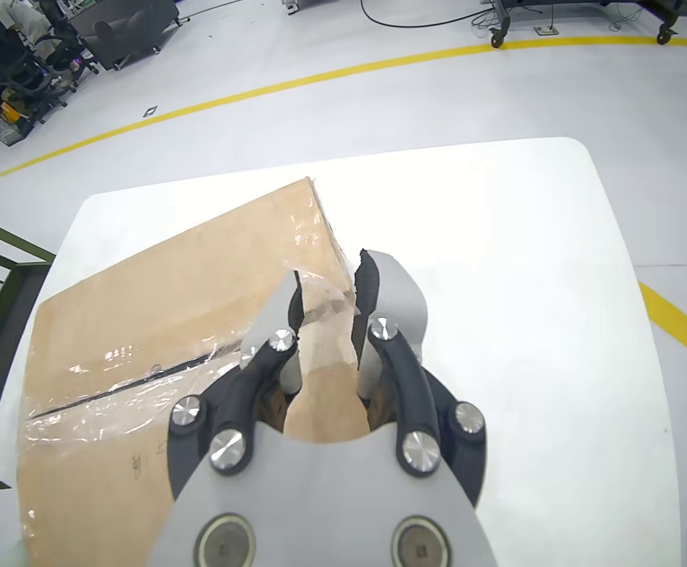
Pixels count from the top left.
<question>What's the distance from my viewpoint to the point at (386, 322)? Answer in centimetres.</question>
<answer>9.0 cm</answer>
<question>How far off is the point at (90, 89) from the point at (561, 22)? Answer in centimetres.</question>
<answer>475.1 cm</answer>
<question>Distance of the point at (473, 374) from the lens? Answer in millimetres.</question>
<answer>273 mm</answer>
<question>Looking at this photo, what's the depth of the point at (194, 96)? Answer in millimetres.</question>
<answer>2064 mm</answer>
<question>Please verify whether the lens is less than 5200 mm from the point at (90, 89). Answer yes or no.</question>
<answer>yes</answer>
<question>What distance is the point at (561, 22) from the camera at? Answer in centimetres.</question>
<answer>138.7 cm</answer>
